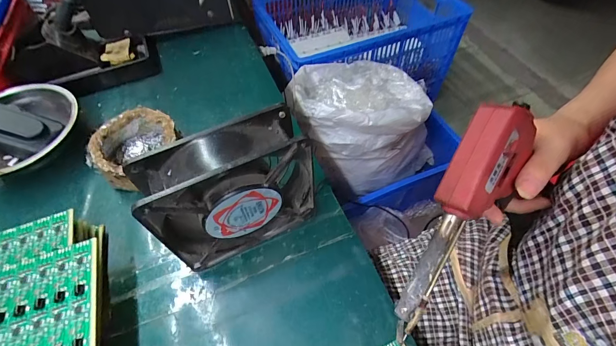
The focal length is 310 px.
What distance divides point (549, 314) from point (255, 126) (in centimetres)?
24.1

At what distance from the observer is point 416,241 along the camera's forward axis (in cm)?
43.0

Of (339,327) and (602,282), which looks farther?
(339,327)

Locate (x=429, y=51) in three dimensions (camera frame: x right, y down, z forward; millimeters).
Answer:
(481, -483, 1247)

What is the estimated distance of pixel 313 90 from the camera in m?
0.955

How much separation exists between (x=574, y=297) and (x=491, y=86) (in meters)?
1.548

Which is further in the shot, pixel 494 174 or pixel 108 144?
pixel 108 144

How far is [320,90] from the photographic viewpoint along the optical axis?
0.939 m

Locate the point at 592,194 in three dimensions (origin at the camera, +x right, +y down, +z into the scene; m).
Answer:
(0.188, 0.014, 0.208)

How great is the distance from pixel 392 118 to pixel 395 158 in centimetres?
16.4

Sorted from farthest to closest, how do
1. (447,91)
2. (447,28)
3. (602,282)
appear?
1. (447,91)
2. (447,28)
3. (602,282)

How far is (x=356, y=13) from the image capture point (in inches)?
64.75

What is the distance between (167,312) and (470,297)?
1.024ft

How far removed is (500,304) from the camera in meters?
0.311

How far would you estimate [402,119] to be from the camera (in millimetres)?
839

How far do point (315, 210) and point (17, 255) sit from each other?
24.9 cm

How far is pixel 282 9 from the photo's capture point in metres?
1.422

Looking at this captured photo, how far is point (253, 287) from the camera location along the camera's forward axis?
27.0cm

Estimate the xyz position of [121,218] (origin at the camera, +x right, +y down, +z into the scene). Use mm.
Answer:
(-181, 44, 306)

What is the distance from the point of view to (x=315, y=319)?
0.837ft

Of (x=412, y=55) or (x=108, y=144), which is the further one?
(x=412, y=55)

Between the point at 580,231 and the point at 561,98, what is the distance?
5.975 ft

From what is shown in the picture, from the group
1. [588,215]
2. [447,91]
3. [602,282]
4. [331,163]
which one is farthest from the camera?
[447,91]
